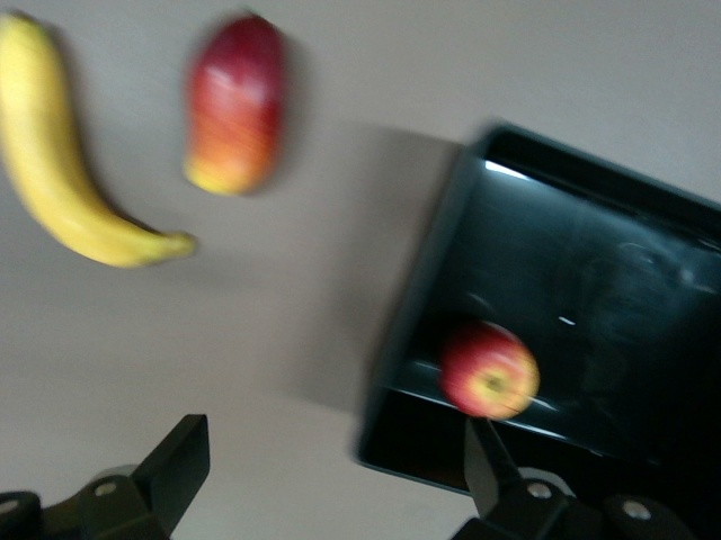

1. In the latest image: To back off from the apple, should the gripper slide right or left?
left
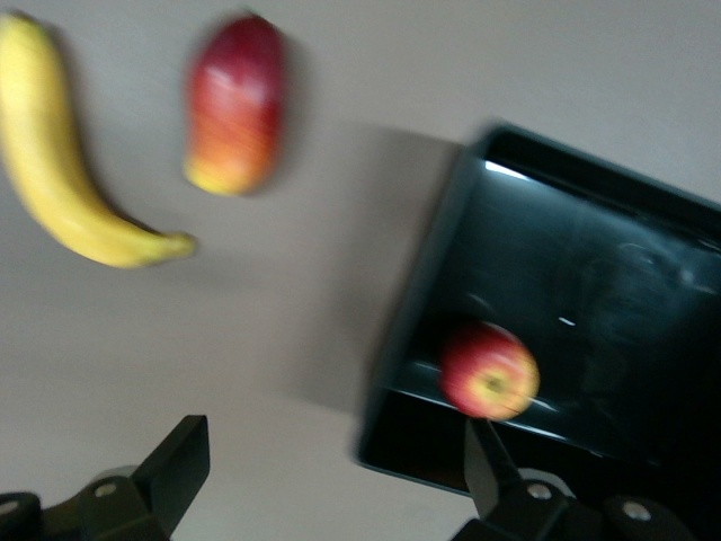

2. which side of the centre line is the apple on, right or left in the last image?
right
